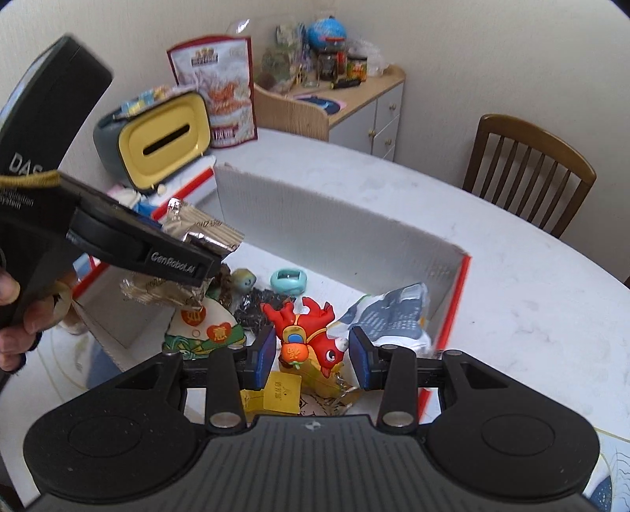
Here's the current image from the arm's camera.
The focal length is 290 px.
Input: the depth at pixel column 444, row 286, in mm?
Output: 249 millimeters
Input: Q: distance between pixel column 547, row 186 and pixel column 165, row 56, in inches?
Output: 45.6 inches
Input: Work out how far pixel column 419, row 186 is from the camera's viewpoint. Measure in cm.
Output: 44.9 centimeters
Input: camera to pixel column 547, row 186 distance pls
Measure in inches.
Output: 29.1 inches
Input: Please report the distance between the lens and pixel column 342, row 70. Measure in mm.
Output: 750 millimeters
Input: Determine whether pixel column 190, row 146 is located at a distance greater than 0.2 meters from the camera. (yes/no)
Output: Yes
